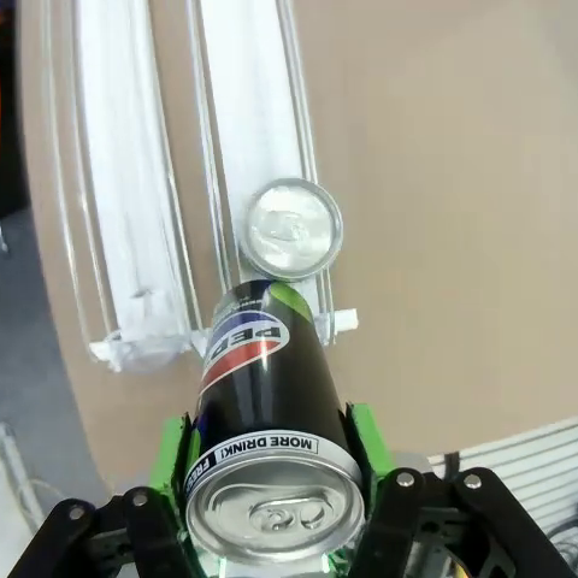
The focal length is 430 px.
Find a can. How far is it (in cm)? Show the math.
Location: (290, 237)
Endpoints: (244, 213), (339, 245)
Apparent size = √((339 − 244)² + (245 − 213)²) = 100 px
Physical size ≈ 5.4 cm
Distance from the camera = focal length × physical size ÷ apparent size = 430 × 5.4 ÷ 100 = 23.2 cm
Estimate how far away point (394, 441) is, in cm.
41.7
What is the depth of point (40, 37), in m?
0.326
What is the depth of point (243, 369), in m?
0.146
